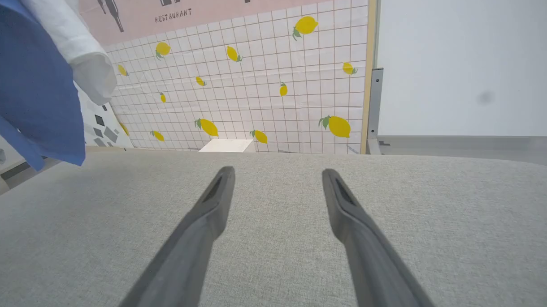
**The surface at [146, 212] vs the surface at [505, 271]: how much deeper into the scene is the first? Use centimetres.**
Approximately 13 cm.

**Verify: the tiled panel seen at [261, 82] has smaller depth from the camera than the surface at [113, 232]. (yes/no)**
No.

**From the camera, how far is the surface at [223, 40]? Use centimetres.**
Approximately 83 cm.

**What's the range from the camera to the surface at [154, 37]? Use centimetres.**
Approximately 90 cm.

